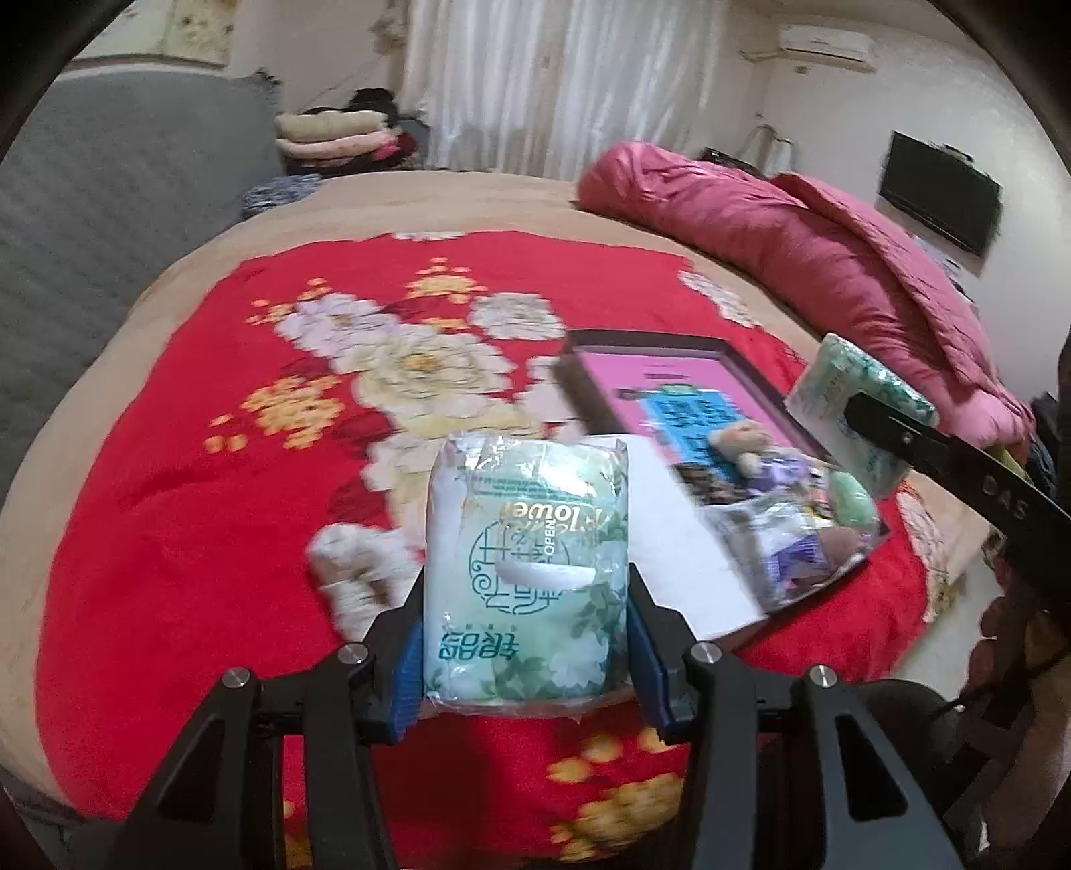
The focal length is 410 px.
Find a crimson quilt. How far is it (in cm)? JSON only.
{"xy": [802, 248], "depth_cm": 64.7}
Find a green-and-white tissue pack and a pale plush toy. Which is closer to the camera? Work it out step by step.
Green-and-white tissue pack: at (529, 569), depth ≈ 9.7 cm
Pale plush toy: at (354, 569), depth ≈ 19.0 cm
Depths: 9.7 < 19.0
Closer: green-and-white tissue pack
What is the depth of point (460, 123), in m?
1.911
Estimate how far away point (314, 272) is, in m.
0.486
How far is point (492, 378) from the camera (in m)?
0.364
